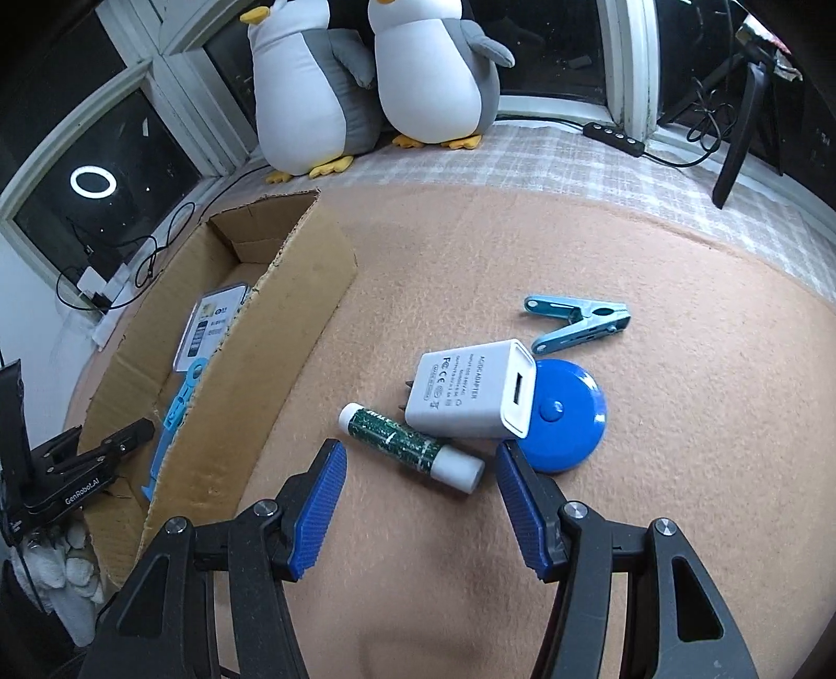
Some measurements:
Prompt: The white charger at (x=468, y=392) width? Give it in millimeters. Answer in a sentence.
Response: The breadth of the white charger at (x=468, y=392) is about 36 millimeters.

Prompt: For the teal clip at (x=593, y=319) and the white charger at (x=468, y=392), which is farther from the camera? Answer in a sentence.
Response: From the camera's viewpoint, the farther of the teal clip at (x=593, y=319) and the white charger at (x=468, y=392) is the teal clip.

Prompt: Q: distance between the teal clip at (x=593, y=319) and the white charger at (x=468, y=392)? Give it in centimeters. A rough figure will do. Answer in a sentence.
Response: The Euclidean distance from the teal clip at (x=593, y=319) to the white charger at (x=468, y=392) measures 8 centimeters.

